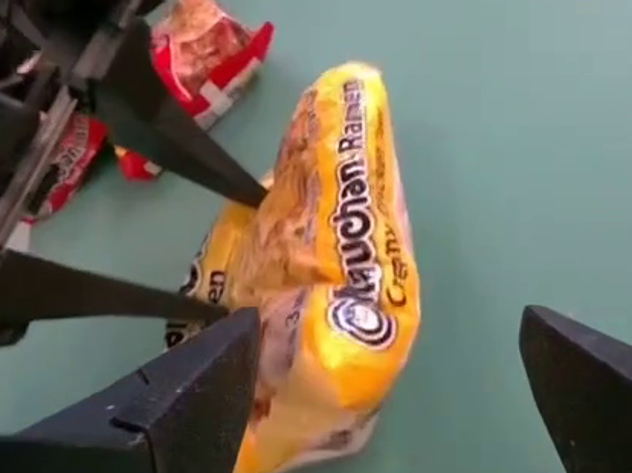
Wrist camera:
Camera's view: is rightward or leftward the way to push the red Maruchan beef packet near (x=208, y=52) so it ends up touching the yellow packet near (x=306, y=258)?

rightward

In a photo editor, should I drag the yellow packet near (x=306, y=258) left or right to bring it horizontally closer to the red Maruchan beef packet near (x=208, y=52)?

left

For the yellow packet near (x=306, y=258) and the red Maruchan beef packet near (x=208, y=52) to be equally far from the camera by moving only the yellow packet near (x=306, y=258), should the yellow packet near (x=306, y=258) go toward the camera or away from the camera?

away from the camera

